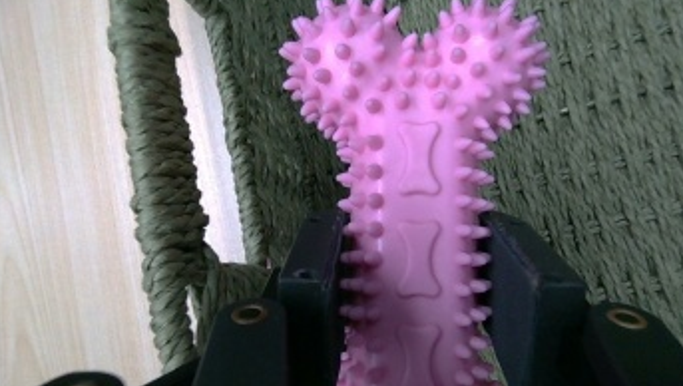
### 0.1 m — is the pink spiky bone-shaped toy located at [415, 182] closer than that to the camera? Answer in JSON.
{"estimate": true}

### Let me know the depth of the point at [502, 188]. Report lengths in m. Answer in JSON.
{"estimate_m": 0.181}

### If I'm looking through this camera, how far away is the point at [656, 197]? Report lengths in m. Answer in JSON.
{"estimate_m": 0.167}

